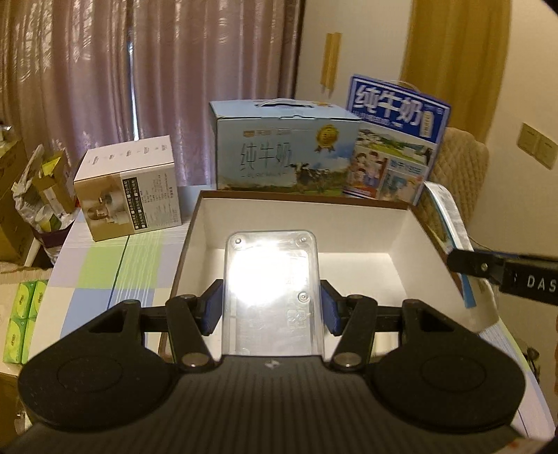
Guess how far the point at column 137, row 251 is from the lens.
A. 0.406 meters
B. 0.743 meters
A
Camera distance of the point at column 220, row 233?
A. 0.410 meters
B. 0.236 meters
A
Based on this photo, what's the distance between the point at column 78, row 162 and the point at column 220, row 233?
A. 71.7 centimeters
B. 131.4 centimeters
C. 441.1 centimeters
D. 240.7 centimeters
B
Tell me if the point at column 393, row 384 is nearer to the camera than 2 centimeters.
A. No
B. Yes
A
